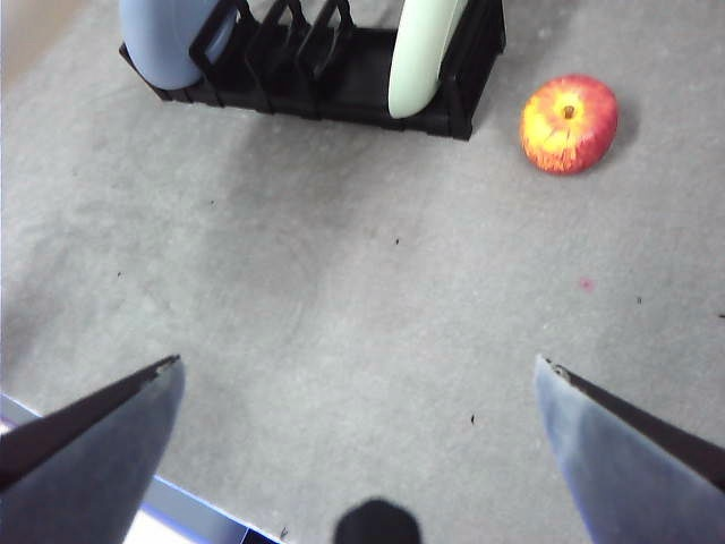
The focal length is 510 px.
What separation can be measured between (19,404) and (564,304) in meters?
0.52

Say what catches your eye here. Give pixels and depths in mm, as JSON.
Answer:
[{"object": "black rack", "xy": [316, 64], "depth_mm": 534}, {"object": "apple", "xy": [568, 122], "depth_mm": 380}]

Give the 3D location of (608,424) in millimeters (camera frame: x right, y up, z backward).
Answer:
(47, -31, -102)

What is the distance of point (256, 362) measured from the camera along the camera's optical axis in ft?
1.46

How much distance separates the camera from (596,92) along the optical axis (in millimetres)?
379

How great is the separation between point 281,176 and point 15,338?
332mm

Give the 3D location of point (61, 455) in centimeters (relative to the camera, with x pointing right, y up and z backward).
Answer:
(-5.0, -3.0, -8.2)

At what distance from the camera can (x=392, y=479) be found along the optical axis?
37.2cm

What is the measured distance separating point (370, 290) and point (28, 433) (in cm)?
35.9

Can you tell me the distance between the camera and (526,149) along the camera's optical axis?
16.28 inches

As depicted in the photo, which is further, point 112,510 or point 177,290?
point 177,290

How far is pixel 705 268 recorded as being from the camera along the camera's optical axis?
36.6 centimetres

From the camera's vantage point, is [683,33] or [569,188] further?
[683,33]

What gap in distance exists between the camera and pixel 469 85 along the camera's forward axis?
0.45 m

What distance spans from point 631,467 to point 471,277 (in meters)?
0.33

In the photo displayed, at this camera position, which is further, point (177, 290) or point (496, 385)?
point (177, 290)

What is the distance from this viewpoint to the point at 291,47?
0.58m

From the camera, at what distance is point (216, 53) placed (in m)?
0.58
